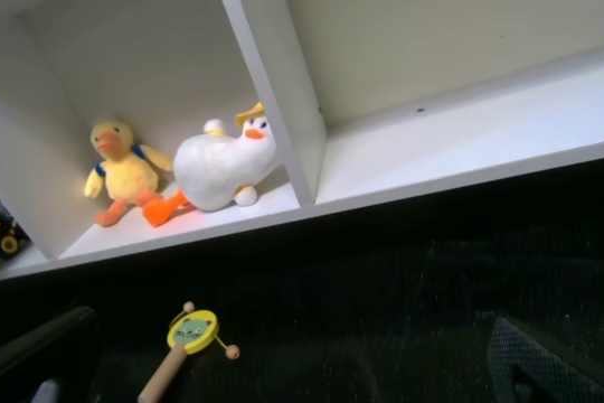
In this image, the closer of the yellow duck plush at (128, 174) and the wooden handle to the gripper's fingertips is the wooden handle.
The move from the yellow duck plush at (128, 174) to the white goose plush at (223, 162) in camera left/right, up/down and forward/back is 5.3 inches to the right, 0.0 inches up and 4.6 inches back.
